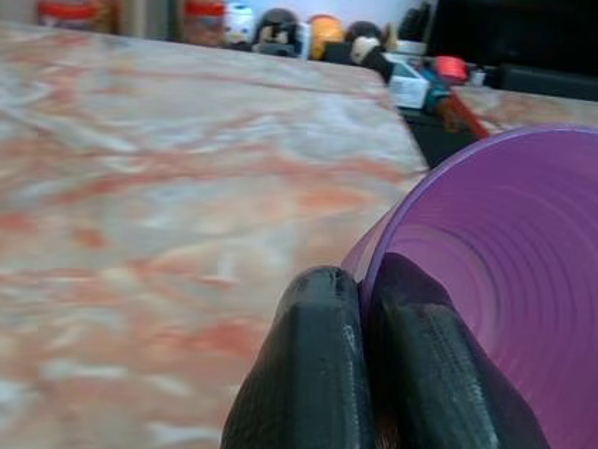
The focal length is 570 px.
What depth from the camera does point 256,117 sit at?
0.605m

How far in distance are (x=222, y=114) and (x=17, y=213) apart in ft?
0.860

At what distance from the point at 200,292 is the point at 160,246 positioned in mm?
56

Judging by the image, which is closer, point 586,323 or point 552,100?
point 586,323

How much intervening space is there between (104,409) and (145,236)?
0.484 ft

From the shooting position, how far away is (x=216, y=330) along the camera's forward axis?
309 mm

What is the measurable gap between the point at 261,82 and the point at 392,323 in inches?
27.88

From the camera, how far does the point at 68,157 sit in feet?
1.530

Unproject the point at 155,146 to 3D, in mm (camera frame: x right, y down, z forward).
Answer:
(-126, -68, 506)

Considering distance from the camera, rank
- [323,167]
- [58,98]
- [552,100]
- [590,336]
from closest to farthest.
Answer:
1. [590,336]
2. [323,167]
3. [58,98]
4. [552,100]

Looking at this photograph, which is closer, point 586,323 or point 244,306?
point 586,323

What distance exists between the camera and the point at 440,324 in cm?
6.9

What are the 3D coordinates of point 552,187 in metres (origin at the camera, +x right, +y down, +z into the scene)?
(0.055, -0.008, 0.124)

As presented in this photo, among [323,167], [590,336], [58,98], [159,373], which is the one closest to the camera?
[590,336]

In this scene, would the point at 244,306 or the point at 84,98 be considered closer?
the point at 244,306

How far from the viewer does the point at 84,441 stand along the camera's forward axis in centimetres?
23.9

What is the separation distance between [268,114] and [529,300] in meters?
0.502

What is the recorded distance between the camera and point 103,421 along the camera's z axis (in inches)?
9.79

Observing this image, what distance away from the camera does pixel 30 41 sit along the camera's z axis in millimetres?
781

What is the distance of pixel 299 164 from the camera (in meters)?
0.512

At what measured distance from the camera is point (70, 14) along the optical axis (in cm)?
114.7

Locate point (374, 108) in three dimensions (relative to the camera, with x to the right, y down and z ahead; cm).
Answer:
(9.1, -13.9, 69.4)

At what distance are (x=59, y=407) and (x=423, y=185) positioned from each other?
0.219 meters
